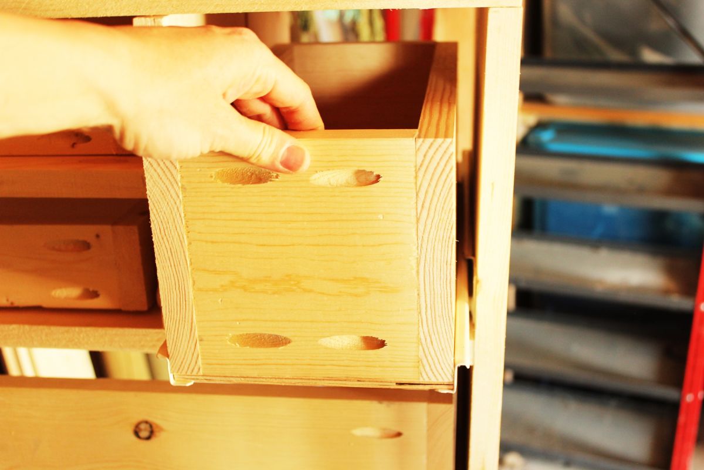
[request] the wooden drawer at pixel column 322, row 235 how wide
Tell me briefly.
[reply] Around 7.3 inches, I'd say.
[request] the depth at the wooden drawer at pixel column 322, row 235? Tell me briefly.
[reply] The depth is 20.8 inches.
